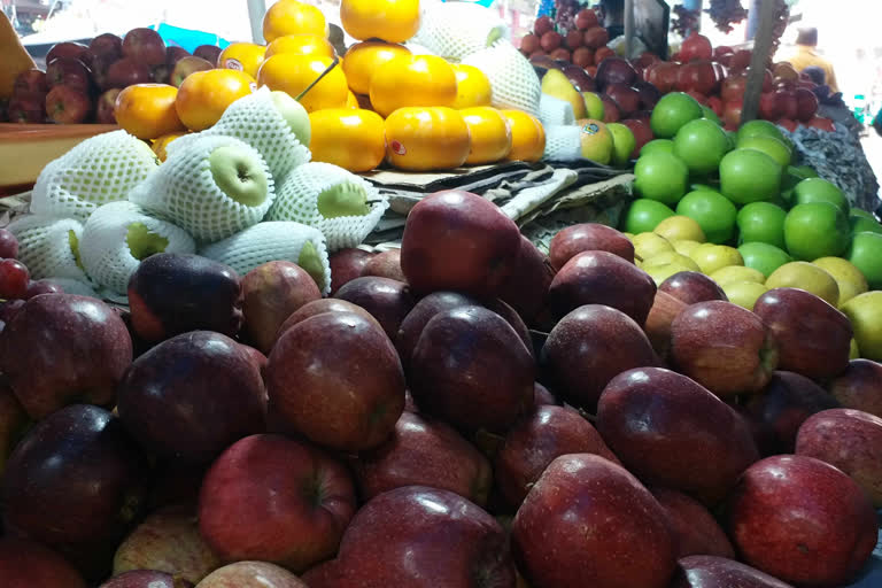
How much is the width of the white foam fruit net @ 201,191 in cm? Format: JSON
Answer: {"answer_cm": 8.0}
